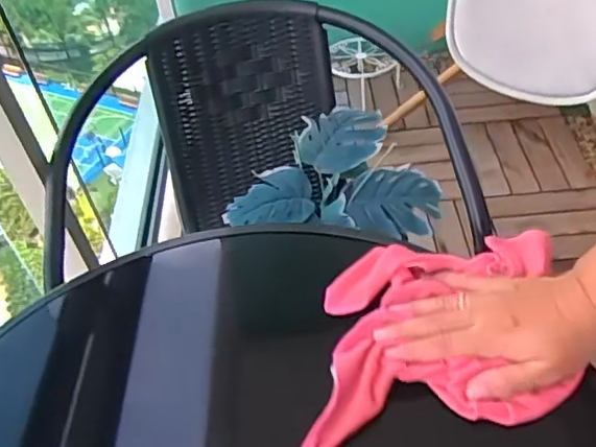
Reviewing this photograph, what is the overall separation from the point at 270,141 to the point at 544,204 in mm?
827

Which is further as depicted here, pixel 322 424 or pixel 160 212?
pixel 160 212

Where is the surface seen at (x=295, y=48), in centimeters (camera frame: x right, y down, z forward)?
(-0.3, -25.7, 91.7)

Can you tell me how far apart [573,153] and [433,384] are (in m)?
1.334

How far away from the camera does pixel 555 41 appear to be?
4.863 ft

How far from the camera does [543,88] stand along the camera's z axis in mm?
1488

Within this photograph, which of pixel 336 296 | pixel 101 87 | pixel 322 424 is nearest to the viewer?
pixel 322 424

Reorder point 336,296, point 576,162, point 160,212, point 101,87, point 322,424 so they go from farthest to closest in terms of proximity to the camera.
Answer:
point 576,162
point 160,212
point 101,87
point 336,296
point 322,424

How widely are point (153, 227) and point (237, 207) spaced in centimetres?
65.3

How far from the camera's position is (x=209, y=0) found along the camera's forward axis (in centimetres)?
236.7

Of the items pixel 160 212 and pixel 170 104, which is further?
pixel 160 212

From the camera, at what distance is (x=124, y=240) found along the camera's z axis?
67.97 inches

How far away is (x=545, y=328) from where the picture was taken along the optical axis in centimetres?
46.0

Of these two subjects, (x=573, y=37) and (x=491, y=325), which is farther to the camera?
(x=573, y=37)

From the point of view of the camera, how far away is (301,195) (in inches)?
30.61

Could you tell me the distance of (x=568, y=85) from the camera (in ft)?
4.888

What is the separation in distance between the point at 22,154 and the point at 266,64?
362 mm

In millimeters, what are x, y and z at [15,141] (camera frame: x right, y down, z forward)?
(-357, -104, 789)

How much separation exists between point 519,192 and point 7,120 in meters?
1.173

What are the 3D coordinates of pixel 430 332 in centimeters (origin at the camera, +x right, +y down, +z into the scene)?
(10.4, 8.6, 49.0)

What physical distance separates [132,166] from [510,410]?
5.067 feet

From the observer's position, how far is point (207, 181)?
972 millimetres

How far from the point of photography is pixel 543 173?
1566 mm
